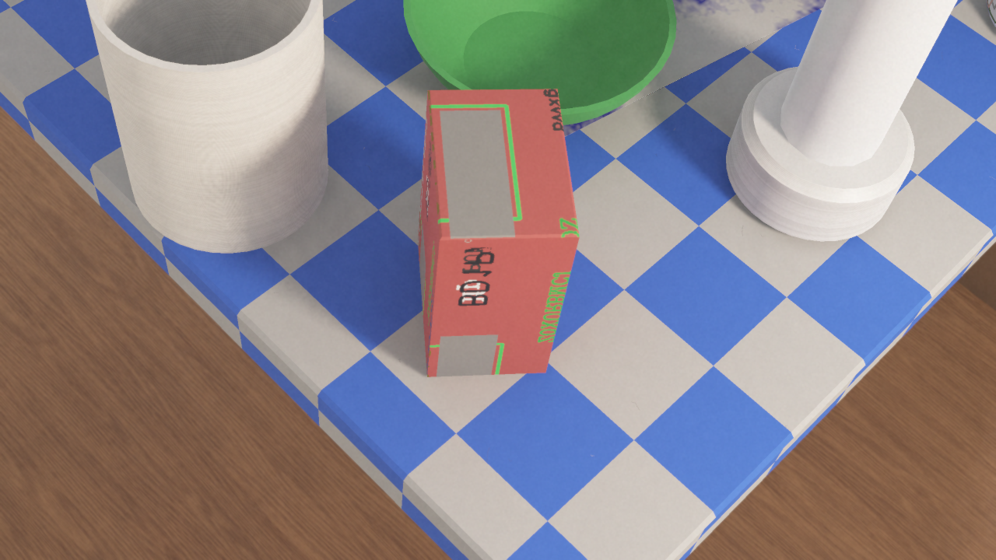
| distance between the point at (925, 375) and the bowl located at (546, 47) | 35.9 in |
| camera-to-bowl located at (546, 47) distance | 23.1 in |
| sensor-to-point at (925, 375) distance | 53.8 in |
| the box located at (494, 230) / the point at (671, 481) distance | 5.0 in |
